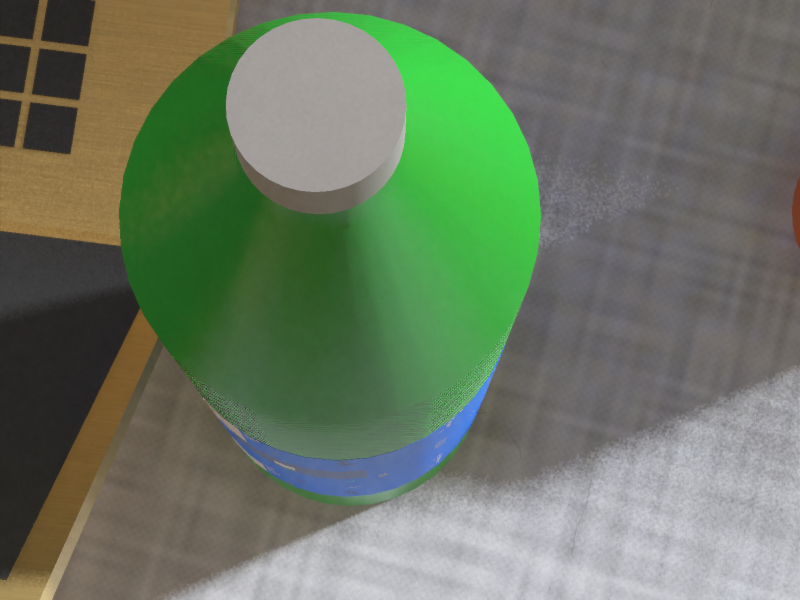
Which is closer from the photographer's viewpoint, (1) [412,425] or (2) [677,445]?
(1) [412,425]

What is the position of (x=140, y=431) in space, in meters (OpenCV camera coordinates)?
(-0.086, 0.044, 0.604)

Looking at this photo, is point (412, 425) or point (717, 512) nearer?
point (412, 425)

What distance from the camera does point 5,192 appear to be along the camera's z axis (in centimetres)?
60.6

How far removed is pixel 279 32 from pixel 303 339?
6.9cm

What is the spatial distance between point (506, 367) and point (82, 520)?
0.201m

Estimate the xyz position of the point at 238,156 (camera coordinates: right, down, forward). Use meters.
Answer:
(-0.028, -0.025, 0.311)

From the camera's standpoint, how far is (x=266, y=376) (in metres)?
0.362

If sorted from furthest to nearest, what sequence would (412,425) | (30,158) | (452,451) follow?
(30,158)
(452,451)
(412,425)

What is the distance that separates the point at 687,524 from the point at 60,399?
22.1 centimetres

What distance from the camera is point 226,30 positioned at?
61.8 cm

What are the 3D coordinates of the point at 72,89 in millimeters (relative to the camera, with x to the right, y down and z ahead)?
(-110, -71, 612)

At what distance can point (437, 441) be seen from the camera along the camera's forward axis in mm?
481

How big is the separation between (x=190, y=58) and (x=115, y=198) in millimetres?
54

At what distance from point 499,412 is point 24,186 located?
0.175m

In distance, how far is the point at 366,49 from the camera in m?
0.304

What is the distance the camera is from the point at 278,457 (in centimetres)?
47.1

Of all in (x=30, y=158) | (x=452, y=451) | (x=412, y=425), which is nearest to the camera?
(x=412, y=425)

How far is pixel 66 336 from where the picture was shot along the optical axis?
528 millimetres

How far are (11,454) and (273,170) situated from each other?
189mm

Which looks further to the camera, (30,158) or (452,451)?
(30,158)

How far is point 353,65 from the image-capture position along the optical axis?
0.304 metres

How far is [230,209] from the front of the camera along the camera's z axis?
33.3 cm
